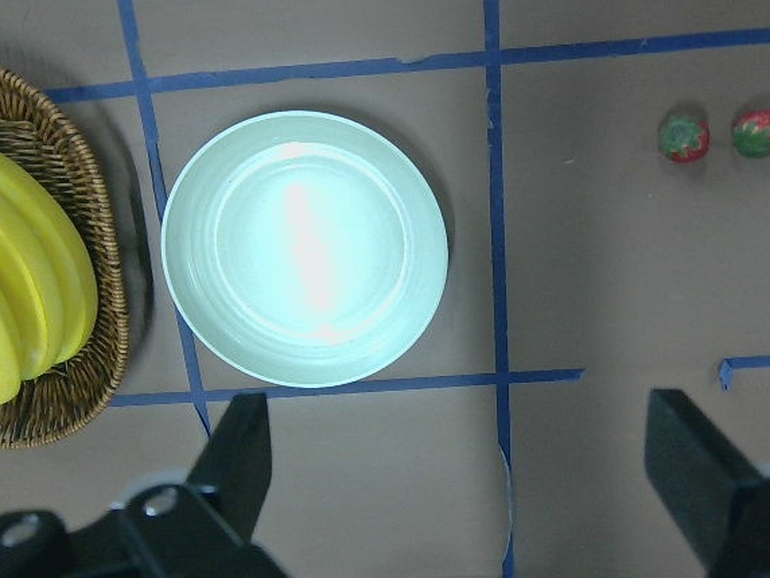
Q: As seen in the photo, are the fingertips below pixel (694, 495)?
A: No.
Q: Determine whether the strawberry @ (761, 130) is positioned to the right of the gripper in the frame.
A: Yes.
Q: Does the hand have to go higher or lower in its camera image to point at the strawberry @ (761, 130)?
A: Up.
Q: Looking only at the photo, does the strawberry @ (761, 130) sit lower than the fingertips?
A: No.
